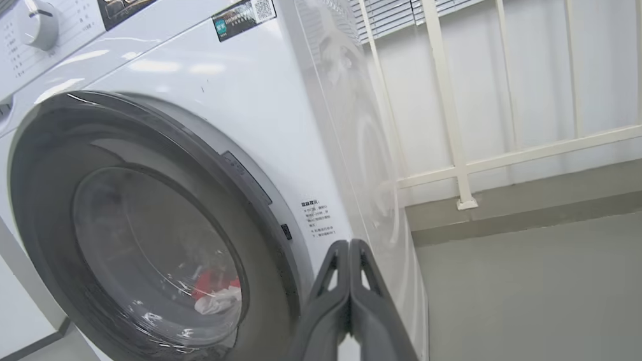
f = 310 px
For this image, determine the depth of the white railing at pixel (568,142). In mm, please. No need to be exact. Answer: 1092
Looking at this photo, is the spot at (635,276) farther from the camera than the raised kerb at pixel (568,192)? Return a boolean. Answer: false
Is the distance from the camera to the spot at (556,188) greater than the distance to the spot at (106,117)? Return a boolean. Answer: true
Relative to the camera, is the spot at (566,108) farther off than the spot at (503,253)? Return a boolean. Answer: true
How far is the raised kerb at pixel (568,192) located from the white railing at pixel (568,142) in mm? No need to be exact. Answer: 184
